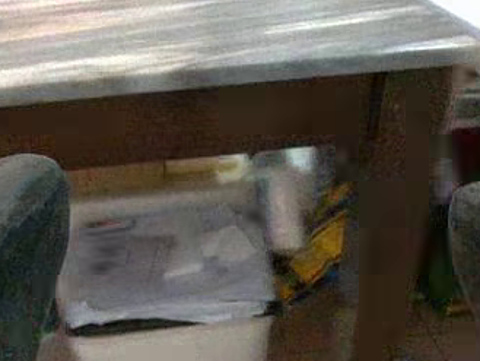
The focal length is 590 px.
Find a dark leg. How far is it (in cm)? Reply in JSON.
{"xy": [396, 157], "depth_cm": 51.1}
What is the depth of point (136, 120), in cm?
46.1
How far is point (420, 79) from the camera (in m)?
0.470
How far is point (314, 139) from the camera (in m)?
0.501
